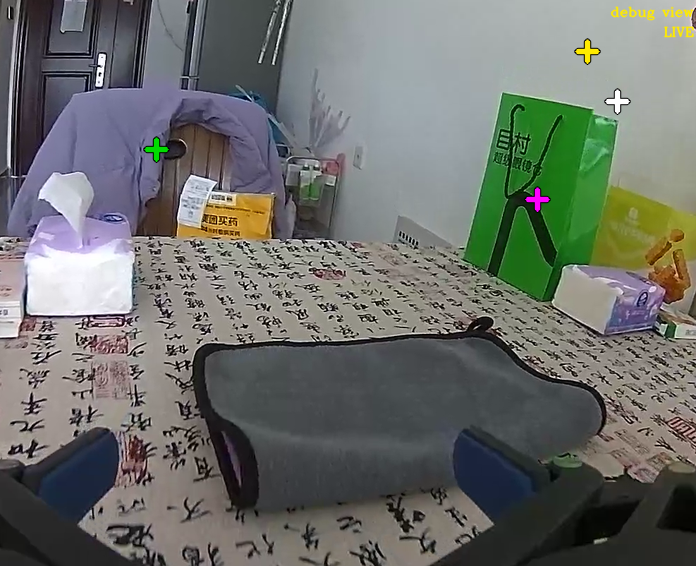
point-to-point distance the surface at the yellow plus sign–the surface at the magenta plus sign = 60 cm
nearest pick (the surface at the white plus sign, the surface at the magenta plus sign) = the surface at the magenta plus sign
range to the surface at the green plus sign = 100 cm
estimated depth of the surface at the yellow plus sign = 105 cm
